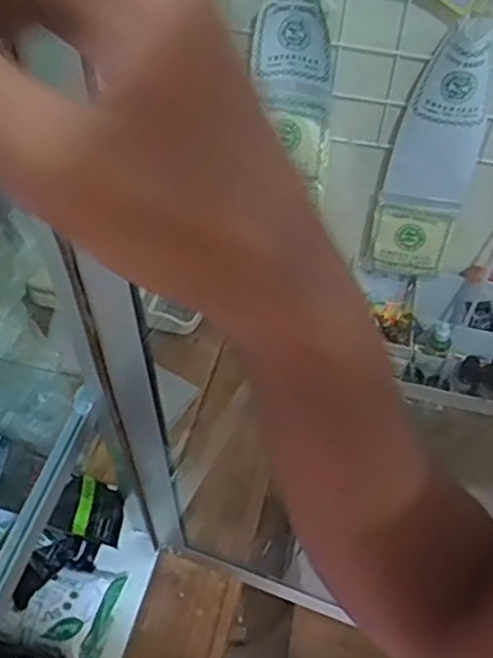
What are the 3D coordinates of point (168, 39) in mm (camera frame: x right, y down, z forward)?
(-16, -60, 137)

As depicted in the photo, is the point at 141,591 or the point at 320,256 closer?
the point at 320,256

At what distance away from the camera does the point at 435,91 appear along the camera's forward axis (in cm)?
64.3

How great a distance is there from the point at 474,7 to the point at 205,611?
609 millimetres

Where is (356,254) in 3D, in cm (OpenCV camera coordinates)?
(14.8, -10.0, 89.0)

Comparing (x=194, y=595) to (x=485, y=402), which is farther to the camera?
(x=485, y=402)

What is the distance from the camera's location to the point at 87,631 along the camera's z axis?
57.1 centimetres

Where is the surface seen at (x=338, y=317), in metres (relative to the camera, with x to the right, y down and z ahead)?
(0.024, -0.003, 0.175)

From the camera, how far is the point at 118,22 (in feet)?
0.443

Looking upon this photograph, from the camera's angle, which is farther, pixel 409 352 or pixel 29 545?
pixel 409 352

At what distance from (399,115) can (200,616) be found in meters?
0.536

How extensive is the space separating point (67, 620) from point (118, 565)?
6.4 centimetres

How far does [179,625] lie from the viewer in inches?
25.01

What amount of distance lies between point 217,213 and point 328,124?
0.626m

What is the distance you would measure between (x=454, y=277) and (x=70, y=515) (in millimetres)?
553

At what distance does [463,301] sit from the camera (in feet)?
2.835

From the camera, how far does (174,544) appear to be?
0.618m

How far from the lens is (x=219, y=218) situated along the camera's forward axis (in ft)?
0.468

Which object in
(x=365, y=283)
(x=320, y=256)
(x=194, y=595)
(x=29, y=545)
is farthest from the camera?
(x=365, y=283)

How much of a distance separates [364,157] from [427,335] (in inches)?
10.00

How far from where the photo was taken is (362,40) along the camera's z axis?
0.653m

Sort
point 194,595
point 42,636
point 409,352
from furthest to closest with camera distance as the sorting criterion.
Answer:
point 409,352 → point 194,595 → point 42,636

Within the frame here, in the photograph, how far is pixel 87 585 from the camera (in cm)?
58.9
